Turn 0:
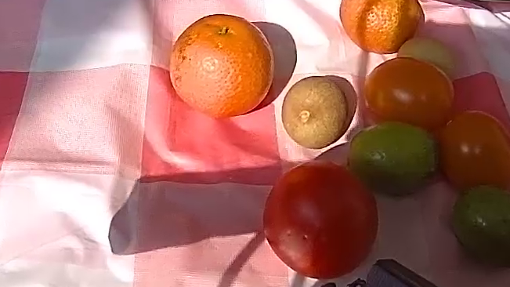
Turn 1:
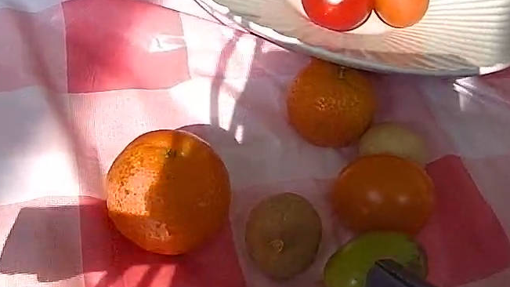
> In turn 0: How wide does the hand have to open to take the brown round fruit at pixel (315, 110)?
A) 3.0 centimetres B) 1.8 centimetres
A) 3.0 centimetres
